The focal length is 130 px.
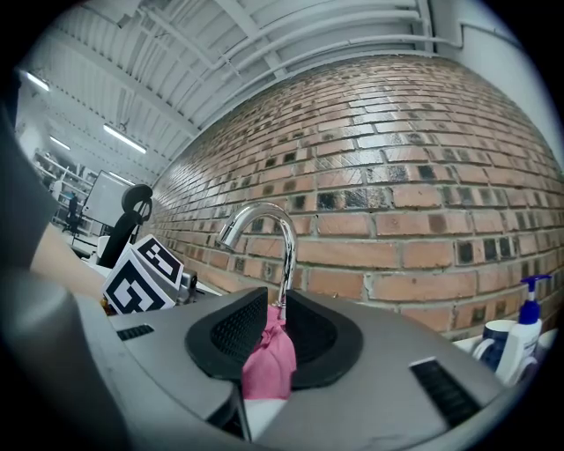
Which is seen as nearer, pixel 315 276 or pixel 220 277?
pixel 315 276

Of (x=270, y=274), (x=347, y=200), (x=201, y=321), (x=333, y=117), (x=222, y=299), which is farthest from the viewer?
(x=333, y=117)

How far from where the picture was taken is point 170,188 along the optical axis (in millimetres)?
1216

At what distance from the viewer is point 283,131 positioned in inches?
19.64

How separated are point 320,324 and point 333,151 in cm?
41.2

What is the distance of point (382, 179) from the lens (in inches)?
10.06

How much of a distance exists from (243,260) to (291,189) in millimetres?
247

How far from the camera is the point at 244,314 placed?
0.243 ft

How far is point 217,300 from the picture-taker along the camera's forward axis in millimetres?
73

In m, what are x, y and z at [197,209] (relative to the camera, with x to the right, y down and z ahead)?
(-0.427, -0.077, 0.635)

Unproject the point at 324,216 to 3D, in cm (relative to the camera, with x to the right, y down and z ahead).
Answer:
(10.7, -1.8, 30.0)

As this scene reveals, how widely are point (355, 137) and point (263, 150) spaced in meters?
0.353

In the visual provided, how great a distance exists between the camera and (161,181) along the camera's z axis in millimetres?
1942

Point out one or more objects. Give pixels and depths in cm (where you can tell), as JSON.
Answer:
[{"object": "faucet", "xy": [289, 247], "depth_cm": 22.5}, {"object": "cloth", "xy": [270, 358]}]

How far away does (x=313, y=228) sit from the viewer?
30.5 cm

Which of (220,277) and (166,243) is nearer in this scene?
(220,277)

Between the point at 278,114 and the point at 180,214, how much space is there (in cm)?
85.2

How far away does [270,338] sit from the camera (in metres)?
0.143
